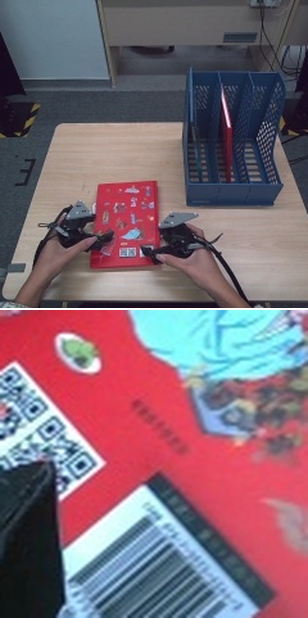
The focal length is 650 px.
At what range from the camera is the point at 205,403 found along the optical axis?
0.114 metres

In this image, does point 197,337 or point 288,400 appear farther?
point 197,337

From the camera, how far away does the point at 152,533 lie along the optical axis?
0.333 feet

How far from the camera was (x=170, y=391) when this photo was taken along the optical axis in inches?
4.75

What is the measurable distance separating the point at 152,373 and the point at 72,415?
0.78 inches

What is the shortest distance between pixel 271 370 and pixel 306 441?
18 mm

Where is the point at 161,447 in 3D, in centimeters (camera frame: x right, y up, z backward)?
(0.2, 0.3, -11.0)

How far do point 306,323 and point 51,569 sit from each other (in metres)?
0.064

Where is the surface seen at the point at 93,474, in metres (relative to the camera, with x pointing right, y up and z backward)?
(-0.010, -0.002, -0.113)

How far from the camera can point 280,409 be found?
106mm

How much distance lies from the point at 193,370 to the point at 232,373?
0.010 metres

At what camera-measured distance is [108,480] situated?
0.111 meters

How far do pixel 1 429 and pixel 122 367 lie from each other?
0.028 m

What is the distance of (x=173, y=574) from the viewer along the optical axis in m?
0.097

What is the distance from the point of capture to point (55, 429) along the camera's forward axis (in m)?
0.125

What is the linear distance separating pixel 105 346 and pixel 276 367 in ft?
0.148

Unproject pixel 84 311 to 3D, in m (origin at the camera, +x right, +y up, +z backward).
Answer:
(-0.016, 0.036, -0.152)

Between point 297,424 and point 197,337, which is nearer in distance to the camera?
point 297,424

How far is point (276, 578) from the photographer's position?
0.090m

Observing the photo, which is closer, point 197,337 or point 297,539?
point 297,539

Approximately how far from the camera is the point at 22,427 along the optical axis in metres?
0.130
